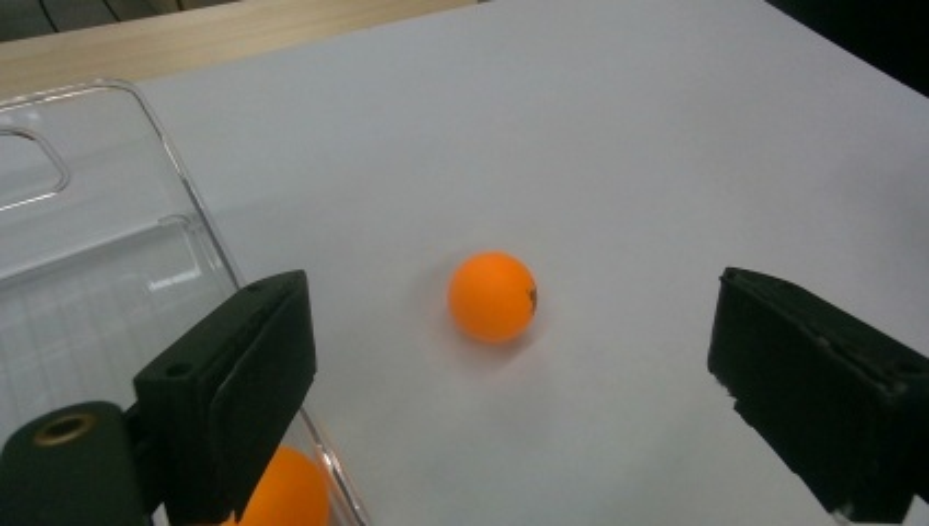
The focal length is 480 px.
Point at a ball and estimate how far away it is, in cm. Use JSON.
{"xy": [494, 296], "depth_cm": 19.8}
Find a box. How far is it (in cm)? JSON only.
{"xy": [187, 185], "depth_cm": 24.3}
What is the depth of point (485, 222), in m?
0.264
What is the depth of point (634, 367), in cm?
22.9
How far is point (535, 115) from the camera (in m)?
0.323
